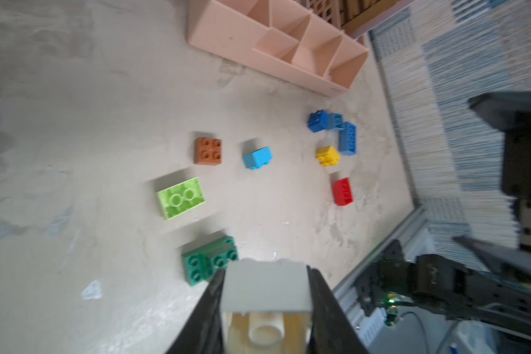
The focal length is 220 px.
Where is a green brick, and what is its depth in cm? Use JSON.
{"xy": [183, 196], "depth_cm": 25.8}
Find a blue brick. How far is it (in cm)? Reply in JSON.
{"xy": [347, 133], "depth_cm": 47.5}
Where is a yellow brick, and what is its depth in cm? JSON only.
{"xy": [327, 154], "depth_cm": 42.0}
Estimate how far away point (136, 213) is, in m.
0.24
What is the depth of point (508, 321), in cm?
30.7
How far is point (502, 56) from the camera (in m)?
0.51
